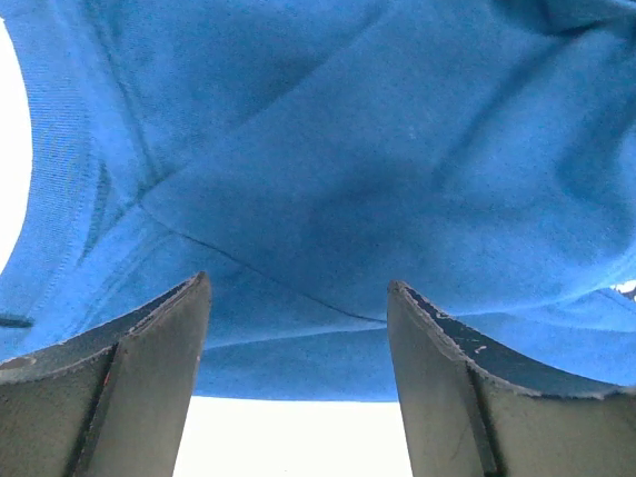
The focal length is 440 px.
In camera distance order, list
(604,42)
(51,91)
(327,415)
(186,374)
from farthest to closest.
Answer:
(327,415)
(604,42)
(51,91)
(186,374)

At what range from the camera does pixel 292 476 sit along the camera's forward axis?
26.1 cm

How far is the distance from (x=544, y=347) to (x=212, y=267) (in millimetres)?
183

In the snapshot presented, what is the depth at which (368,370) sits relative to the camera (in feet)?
0.705

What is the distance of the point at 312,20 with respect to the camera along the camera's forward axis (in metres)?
0.149

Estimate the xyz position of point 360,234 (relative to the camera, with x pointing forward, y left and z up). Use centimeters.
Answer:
(18.3, -1.8, 0.2)

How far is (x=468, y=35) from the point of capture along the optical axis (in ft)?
0.528

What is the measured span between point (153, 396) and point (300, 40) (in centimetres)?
12.2

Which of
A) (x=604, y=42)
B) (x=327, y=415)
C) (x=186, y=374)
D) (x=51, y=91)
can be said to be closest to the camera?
(x=186, y=374)

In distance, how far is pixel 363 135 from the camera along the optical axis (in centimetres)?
16.8

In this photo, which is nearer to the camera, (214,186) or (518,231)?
(214,186)

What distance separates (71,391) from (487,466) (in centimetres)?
6.4

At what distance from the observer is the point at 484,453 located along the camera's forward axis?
2.55 inches

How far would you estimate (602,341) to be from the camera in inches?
9.64

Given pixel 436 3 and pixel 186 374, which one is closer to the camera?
pixel 186 374

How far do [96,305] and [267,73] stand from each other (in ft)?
0.369

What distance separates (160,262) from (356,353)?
0.328ft

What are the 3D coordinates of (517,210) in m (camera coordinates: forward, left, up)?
(0.187, -0.086, 0.012)

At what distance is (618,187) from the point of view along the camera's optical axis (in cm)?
18.8

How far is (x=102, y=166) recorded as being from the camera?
159mm

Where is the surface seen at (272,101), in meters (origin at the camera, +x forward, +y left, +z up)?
(0.157, 0.016, 0.049)
